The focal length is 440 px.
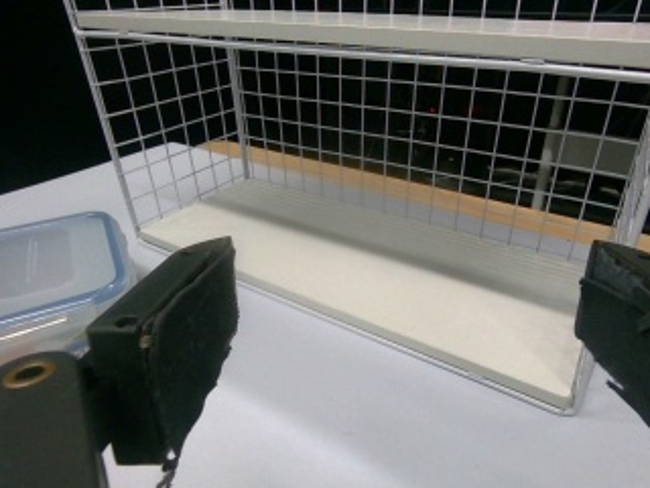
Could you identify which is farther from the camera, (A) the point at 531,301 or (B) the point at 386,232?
(B) the point at 386,232

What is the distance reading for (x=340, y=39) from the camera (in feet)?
0.780

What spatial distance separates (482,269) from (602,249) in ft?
0.937

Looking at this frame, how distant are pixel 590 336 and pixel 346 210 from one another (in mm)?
383

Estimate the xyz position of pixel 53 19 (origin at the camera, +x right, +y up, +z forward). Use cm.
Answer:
(-40.8, 34.0, 70.1)

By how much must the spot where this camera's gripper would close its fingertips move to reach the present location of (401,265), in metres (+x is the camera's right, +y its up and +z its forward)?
(0.047, -0.009, 0.259)

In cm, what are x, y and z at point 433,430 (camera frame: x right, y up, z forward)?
(6.2, -10.6, 24.6)

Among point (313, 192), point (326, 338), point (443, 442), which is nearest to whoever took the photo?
point (443, 442)

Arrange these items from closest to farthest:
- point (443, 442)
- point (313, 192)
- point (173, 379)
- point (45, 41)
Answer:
point (173, 379), point (443, 442), point (313, 192), point (45, 41)

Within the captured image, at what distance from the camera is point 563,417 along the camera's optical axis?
0.806ft

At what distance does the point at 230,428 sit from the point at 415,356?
0.408ft

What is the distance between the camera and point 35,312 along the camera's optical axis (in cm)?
24.7

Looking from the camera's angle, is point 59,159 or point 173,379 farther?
point 59,159

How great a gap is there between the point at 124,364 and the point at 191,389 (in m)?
0.016

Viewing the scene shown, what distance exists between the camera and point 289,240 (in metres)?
0.412

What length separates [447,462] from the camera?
22.9cm

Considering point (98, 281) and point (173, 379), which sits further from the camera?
point (98, 281)

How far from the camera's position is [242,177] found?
22.94 inches

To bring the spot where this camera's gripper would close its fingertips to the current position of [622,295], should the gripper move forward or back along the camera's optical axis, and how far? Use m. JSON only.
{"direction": "back", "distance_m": 0.037}

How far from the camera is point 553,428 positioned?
24.1cm

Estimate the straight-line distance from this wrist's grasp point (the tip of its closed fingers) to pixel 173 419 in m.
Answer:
0.060

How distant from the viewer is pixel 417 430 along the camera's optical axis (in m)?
0.247

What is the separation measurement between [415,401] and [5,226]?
1.505ft

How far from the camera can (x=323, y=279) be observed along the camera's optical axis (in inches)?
14.04

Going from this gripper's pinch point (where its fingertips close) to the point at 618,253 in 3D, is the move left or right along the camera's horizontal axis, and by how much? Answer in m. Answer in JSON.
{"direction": "right", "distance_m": 0.038}

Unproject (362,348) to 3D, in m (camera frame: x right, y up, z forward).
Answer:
(0.027, -0.073, 0.306)

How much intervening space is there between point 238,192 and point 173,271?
44.0 cm
